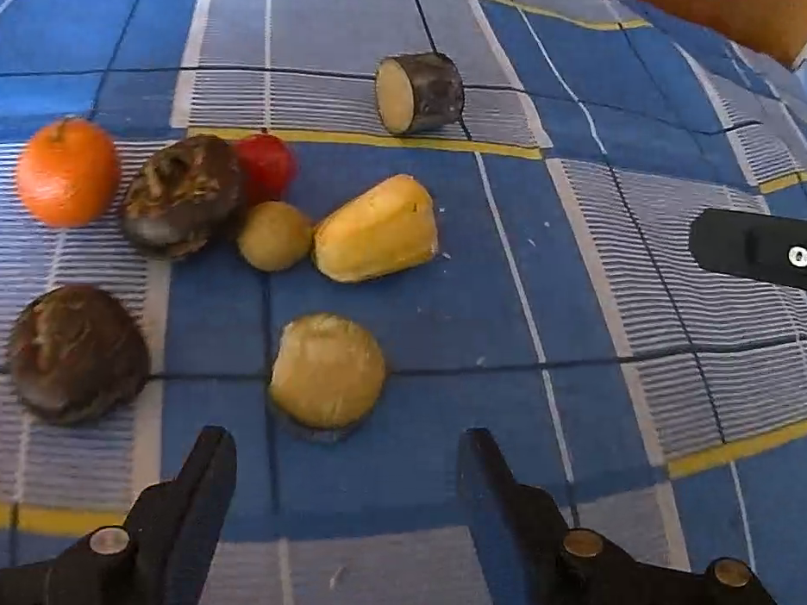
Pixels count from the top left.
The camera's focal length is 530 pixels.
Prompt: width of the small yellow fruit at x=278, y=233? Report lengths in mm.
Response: 23 mm

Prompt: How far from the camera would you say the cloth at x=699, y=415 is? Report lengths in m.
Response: 0.176 m

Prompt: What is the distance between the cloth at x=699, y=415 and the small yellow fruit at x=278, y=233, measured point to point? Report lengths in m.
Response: 0.179 m

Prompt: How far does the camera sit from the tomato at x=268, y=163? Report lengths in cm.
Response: 18.5 cm

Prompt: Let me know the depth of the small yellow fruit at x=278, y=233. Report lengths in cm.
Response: 17.1 cm

